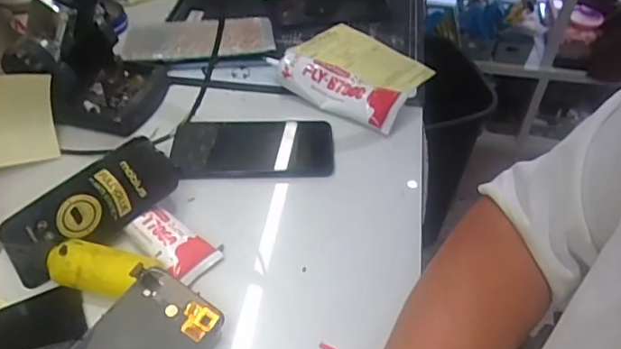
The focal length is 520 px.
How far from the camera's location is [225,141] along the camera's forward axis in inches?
20.73

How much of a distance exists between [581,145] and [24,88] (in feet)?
1.547

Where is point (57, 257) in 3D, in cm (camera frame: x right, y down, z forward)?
(-19.1, 6.2, 40.5)

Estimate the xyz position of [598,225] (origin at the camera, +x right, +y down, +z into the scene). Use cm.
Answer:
(18.7, 3.3, 32.9)

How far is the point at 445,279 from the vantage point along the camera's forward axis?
35.5 centimetres

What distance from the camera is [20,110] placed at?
502 mm

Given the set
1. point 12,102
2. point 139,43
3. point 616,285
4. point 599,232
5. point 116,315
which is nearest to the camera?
point 616,285

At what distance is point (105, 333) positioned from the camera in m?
0.366

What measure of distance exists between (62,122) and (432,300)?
43.0cm

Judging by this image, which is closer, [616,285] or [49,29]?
[616,285]

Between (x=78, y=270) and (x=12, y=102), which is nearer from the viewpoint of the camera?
(x=78, y=270)

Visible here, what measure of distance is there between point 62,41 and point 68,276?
24.3 centimetres

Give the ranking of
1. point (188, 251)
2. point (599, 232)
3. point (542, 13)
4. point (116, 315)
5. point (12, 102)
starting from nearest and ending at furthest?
point (599, 232), point (116, 315), point (188, 251), point (12, 102), point (542, 13)

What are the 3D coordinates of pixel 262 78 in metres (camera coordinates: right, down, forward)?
(-0.056, -0.113, 0.617)

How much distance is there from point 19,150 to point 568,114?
1532 millimetres

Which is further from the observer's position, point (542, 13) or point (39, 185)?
point (542, 13)

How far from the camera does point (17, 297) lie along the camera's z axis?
42.1 centimetres

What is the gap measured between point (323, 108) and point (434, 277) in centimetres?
26.1

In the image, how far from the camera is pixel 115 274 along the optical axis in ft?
1.313

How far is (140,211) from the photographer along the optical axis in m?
0.454

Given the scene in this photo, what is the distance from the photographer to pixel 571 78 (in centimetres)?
141.3

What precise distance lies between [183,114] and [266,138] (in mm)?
106

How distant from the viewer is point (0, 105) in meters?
0.492
